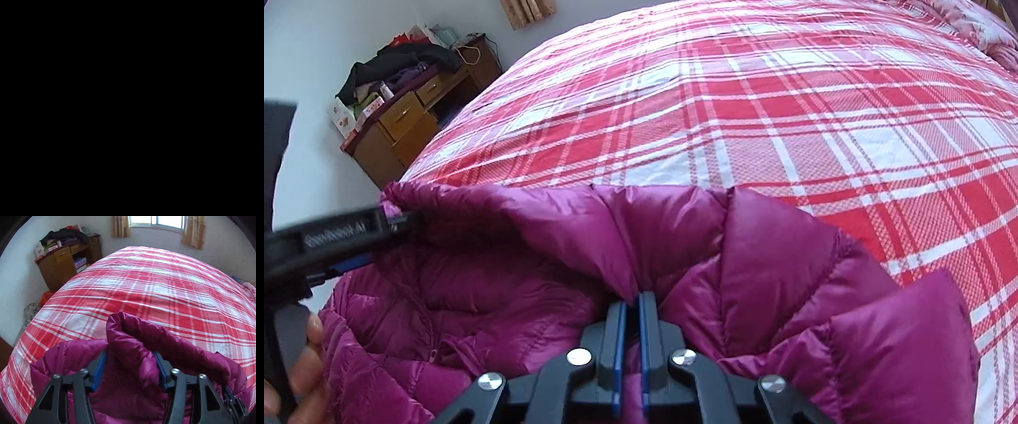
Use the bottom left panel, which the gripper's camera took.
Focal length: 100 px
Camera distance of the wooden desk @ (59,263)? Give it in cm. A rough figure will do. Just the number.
85

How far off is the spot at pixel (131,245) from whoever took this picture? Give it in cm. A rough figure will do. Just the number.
133

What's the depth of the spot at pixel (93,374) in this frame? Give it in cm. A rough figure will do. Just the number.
7

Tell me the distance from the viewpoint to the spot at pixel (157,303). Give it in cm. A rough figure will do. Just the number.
22

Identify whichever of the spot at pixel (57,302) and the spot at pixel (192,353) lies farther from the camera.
spot at pixel (57,302)

